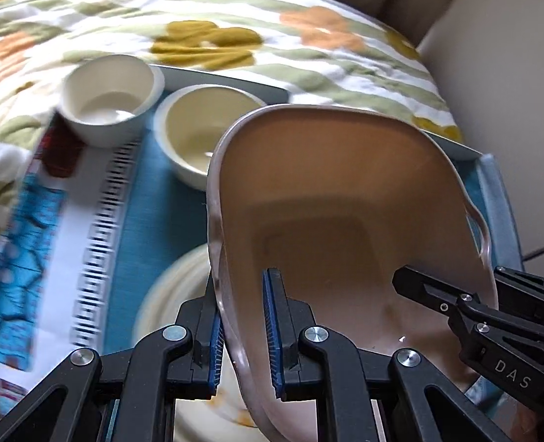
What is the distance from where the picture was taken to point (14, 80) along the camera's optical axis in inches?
18.04

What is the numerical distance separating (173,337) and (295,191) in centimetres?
11.2

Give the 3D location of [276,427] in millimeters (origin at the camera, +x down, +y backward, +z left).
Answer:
(67, -82, -3)

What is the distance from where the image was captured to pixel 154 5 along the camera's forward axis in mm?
689

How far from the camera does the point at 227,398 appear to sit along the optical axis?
208 millimetres

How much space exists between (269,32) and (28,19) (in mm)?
731

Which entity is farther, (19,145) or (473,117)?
(473,117)

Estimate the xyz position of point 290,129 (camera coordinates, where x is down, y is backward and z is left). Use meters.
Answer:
(-0.042, -0.137, -0.009)

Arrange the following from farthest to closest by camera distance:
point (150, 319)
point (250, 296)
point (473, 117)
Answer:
1. point (473, 117)
2. point (150, 319)
3. point (250, 296)

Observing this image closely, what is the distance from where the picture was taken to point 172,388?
66mm

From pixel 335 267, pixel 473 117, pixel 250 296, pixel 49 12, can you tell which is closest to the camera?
pixel 250 296

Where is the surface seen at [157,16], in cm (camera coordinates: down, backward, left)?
(-56.9, -66.2, 31.1)

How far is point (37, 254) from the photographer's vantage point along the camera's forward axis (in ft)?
0.716

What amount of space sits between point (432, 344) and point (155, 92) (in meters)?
0.312

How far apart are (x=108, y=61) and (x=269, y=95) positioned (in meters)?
0.200

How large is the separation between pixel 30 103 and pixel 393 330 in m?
0.683

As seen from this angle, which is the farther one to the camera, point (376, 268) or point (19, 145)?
point (19, 145)

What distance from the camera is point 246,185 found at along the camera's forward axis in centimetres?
14.6

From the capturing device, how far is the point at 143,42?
60.2cm

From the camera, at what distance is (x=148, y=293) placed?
0.798 feet

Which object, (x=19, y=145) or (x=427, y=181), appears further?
(x=19, y=145)

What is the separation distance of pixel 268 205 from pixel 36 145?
24.0 cm

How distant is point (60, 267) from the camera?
224 millimetres
